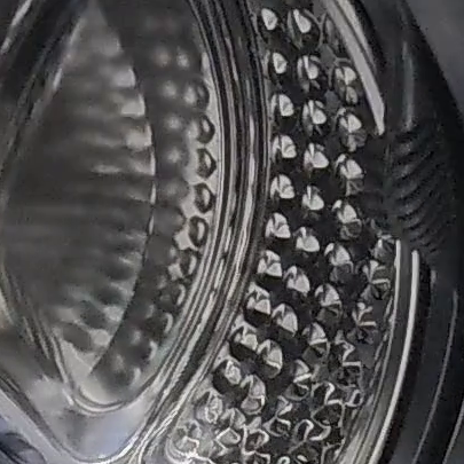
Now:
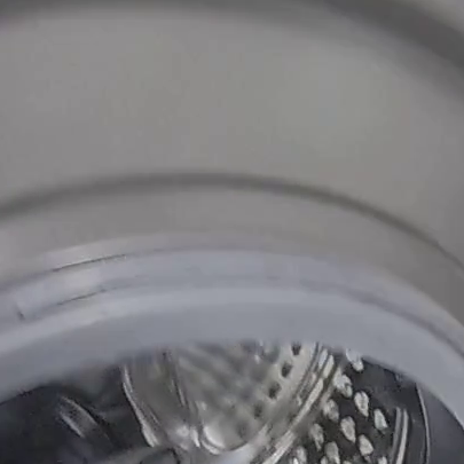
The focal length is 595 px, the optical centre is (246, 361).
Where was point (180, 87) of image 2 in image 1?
out of view
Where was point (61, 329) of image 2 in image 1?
moved
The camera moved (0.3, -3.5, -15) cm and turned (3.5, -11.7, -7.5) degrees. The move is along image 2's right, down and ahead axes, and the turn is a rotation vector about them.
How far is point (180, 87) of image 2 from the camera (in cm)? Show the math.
Same point in image 1: out of view, so can't triangulate
Depth by eye ≈ 12.4 cm
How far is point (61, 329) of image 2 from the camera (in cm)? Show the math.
Same point in image 1: it moved, so can't triangulate
Depth by eye ≈ 13.3 cm
